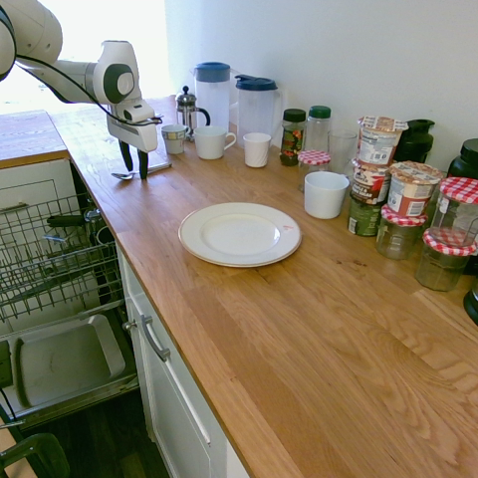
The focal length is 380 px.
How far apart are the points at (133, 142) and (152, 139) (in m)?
0.066
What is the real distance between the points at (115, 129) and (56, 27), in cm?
42.4
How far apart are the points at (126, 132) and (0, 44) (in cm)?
53.0
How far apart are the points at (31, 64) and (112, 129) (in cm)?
42.1
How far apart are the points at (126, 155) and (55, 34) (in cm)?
46.9
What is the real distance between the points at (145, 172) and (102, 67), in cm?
30.2
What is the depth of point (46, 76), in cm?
81.5
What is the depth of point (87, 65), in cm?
85.6
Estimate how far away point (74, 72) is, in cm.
85.7
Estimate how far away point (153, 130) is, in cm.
97.6
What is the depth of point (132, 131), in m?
1.002
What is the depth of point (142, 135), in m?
0.961
